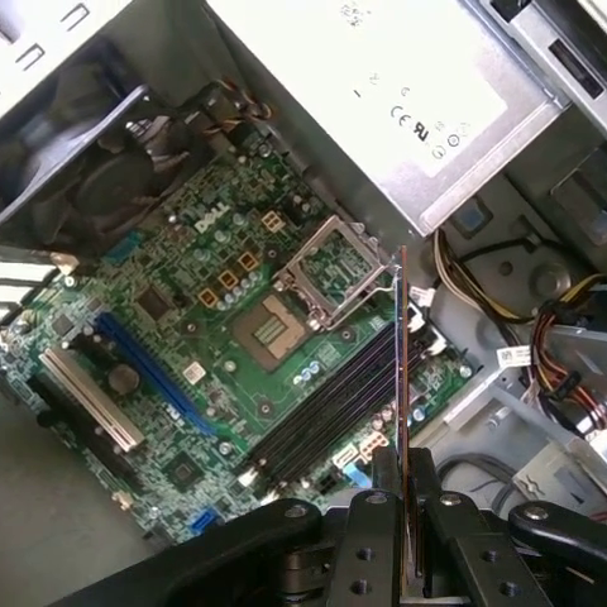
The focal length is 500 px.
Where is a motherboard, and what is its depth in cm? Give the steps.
Location: (210, 363)
Edges: (104, 485), (364, 233)
Size in the image = sqrt((364 - 104)^2 + (485 - 233)^2) = 362 px
Actual size: about 24.8 cm
Depth = focal length * actual size / size in the image = 500 * 24.8 / 362 = 34.3 cm
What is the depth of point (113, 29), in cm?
18.7
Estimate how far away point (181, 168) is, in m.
0.28
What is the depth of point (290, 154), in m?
0.34
